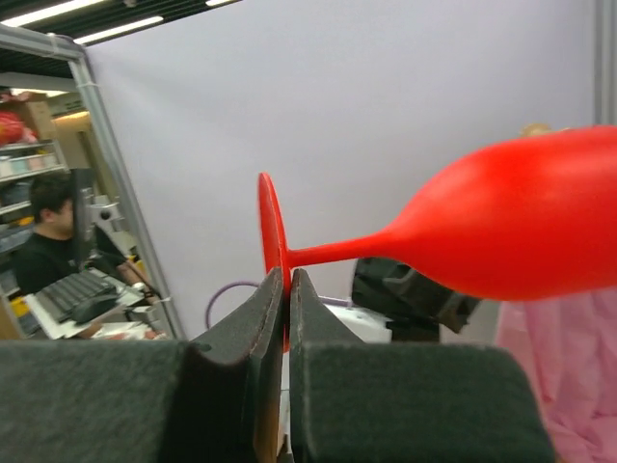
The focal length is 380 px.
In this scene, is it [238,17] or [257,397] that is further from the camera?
[238,17]

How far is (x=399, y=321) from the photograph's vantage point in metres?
0.468

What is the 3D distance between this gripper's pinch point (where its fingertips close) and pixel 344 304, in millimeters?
398

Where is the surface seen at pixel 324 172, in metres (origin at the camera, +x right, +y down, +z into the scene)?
(0.040, -0.123, 0.817)

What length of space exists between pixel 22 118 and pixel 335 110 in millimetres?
4516

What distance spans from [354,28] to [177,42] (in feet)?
1.182

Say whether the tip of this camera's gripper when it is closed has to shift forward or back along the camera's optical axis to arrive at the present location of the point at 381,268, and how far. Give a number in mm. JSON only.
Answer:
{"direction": "forward", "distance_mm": 301}

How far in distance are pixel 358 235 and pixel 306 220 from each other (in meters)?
0.123

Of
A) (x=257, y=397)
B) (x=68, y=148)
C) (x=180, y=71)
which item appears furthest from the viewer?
(x=68, y=148)

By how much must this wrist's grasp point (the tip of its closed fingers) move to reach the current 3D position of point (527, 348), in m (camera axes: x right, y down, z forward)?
(0.346, 0.163, 0.419)

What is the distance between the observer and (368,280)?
1.499ft

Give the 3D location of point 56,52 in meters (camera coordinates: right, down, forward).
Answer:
(-0.481, -0.340, 0.715)

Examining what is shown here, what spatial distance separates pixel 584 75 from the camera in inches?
28.32

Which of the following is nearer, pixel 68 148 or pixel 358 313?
pixel 358 313

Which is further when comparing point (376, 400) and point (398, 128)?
point (398, 128)

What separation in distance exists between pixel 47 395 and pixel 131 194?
92.6cm

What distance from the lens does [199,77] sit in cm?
78.2

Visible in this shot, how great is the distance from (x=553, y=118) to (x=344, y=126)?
41.9 centimetres

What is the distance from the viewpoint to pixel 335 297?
3.030 feet

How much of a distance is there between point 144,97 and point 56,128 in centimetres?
431.6

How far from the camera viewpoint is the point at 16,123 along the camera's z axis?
3.875 meters

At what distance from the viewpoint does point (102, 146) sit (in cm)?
83.0

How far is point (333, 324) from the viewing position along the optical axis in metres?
0.089

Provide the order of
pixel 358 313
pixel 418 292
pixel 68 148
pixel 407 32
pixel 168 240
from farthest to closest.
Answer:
pixel 68 148
pixel 168 240
pixel 407 32
pixel 358 313
pixel 418 292

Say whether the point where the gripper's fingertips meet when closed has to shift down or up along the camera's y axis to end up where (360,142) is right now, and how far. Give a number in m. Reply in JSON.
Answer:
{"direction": "up", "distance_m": 0.202}

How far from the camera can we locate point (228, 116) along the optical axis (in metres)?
0.801

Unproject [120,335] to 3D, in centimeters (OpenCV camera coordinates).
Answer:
(-43.3, 24.9, 87.2)
